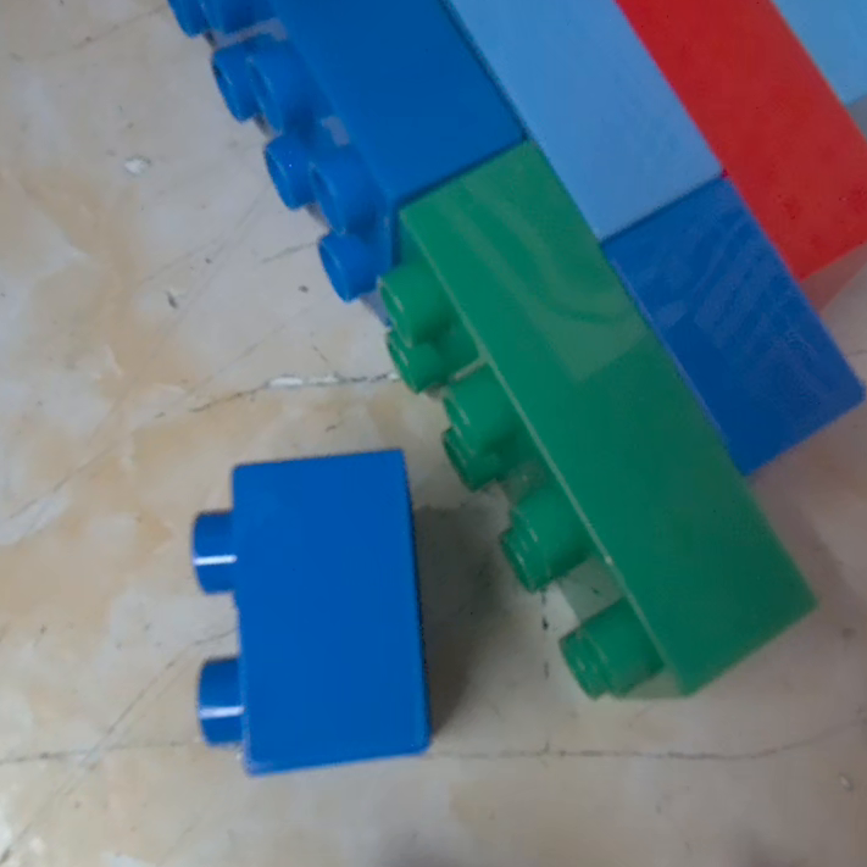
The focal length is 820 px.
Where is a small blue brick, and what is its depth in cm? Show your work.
Pixel: (721, 300)
Edge pixels: (666, 210), (807, 437)
Size in pixels = sqrt((807 - 666)^2 + (437 - 210)^2) = 267 px
Physical size ≈ 3.2 cm
Distance = focal length * physical size / size in pixels = 820 * 3.2 / 267 = 9.8 cm
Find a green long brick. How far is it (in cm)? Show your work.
Pixel: (517, 326)
Edge pixels: (428, 194), (717, 675)
Size in pixels = sqrt((717 - 428)^2 + (675 - 194)^2) = 561 px
Physical size ≈ 6.4 cm
Distance = focal length * physical size / size in pixels = 820 * 6.4 / 561 = 9.4 cm
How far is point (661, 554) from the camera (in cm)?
9.5
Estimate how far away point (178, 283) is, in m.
0.129
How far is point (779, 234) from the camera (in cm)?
10.6
